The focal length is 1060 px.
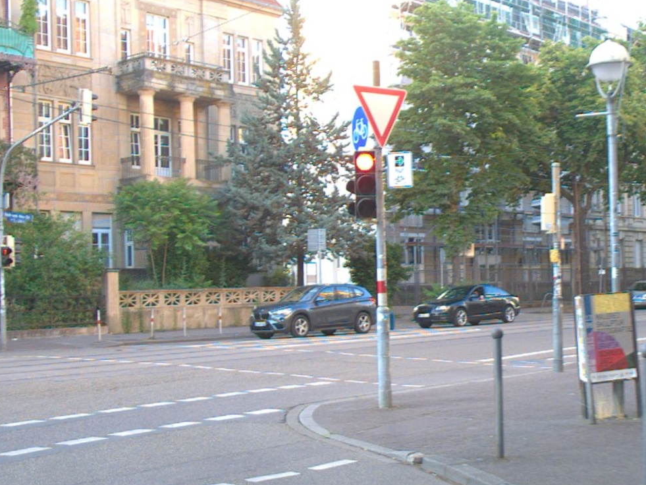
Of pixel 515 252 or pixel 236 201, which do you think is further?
pixel 515 252

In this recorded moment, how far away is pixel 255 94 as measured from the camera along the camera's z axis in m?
49.9

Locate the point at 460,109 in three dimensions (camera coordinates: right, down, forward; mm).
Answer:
(5588, -5138, 43064)

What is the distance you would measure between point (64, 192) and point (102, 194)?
1.74m

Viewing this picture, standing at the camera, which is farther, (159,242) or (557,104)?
(557,104)

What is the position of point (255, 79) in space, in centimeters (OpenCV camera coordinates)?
(-304, -716, 5012)

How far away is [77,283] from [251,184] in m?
8.90

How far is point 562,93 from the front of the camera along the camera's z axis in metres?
51.2

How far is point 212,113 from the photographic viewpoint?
4808cm

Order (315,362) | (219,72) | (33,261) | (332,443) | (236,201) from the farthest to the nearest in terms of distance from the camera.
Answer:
(219,72)
(236,201)
(33,261)
(315,362)
(332,443)

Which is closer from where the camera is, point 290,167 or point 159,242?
point 159,242

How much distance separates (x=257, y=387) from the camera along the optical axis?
16.8 meters

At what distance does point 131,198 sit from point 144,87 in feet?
18.3

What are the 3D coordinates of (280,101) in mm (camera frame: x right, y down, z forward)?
(-1677, -5383, 43395)

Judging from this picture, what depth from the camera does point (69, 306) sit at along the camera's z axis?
36.1m

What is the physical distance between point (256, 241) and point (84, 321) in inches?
368

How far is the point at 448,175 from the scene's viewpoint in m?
44.5

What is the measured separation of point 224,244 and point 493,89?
41.2 ft

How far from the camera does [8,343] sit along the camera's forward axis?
1234 inches

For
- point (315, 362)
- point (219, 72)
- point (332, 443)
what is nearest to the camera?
point (332, 443)

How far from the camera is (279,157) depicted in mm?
43012

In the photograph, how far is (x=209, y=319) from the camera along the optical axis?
3954 cm

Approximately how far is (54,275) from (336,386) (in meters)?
20.8
